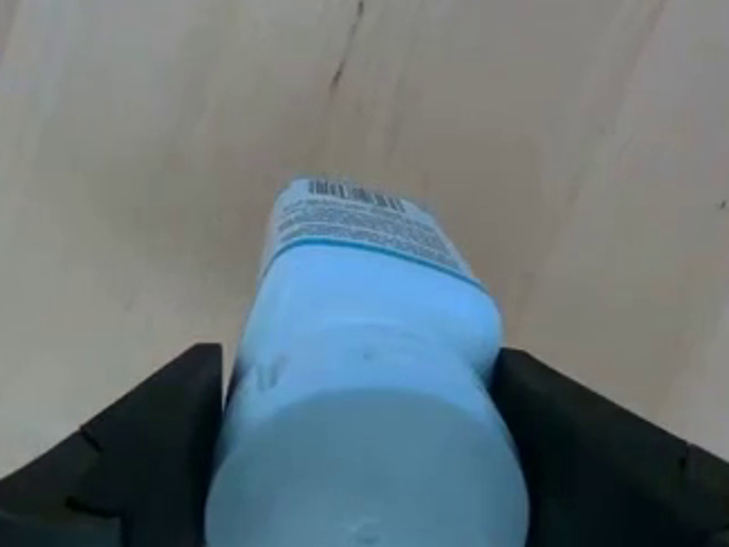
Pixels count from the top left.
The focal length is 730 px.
Looking through the camera, the spot at (631, 301) is about 7.6 inches away.
The camera's distance to the spot at (508, 339) comes out to 7.6 inches.
The white bottle at (364, 465) has a depth from the camera of 3.4 inches.
